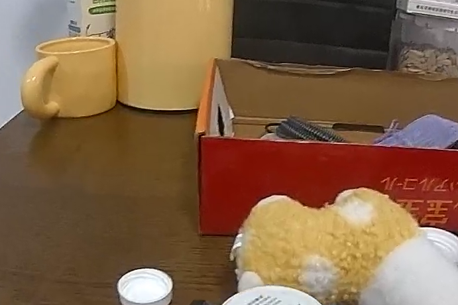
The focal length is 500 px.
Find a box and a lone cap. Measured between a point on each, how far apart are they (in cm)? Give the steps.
Box: pixel (409, 185), depth ~ 31.9 cm
Lone cap: pixel (144, 291), depth ~ 25.9 cm
Difference across the image ~ 17.0 cm
Depth difference = 31.9 - 25.9 = 6.0 cm
Distance = sqrt(difference across the image**2 + depth difference**2) = sqrt(17.0**2 + 6.0**2) = 18.0 cm
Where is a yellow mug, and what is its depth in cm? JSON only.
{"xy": [74, 77], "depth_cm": 50.1}
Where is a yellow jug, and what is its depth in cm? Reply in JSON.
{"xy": [177, 0], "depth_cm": 49.8}
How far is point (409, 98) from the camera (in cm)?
52.9
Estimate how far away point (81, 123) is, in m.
0.505
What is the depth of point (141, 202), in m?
0.364
